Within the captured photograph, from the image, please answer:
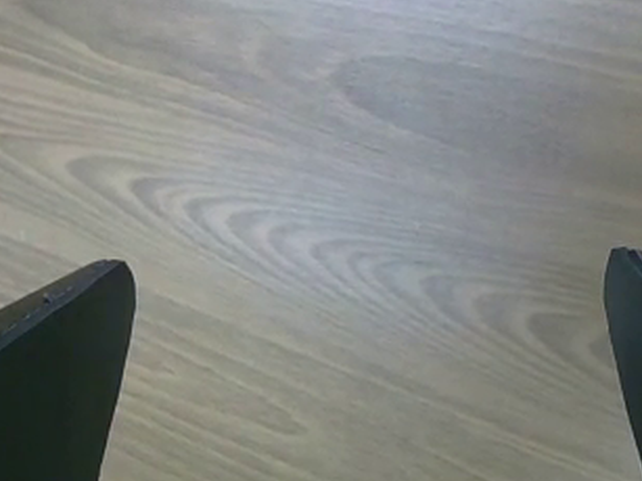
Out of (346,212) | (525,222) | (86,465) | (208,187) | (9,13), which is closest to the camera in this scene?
(86,465)

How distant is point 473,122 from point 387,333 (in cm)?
8.9

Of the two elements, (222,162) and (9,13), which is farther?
(9,13)

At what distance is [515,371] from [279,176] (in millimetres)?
118

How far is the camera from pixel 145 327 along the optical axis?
0.376 m

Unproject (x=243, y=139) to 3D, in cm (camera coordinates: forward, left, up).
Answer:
(33.6, 3.1, 4.1)

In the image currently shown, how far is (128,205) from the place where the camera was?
369mm

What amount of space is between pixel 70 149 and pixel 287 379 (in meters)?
0.142

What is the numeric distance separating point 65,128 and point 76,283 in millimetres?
259

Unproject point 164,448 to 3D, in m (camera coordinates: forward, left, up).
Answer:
(0.384, 0.069, -0.092)

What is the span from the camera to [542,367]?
297 millimetres

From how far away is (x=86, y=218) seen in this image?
38.1 centimetres

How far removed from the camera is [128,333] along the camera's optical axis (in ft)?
0.505

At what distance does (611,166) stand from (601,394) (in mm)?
81

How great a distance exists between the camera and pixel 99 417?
13.9 centimetres

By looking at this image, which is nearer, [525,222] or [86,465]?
[86,465]

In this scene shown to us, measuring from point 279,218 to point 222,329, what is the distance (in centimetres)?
5.7

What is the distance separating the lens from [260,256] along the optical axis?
0.343 metres

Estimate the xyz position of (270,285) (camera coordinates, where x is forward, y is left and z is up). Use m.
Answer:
(0.343, 0.020, -0.018)

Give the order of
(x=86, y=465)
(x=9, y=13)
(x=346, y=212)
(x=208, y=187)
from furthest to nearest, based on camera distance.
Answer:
(x=9, y=13), (x=208, y=187), (x=346, y=212), (x=86, y=465)

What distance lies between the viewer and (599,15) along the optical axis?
26.5 centimetres

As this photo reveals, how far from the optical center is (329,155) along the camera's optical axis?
32.0 centimetres
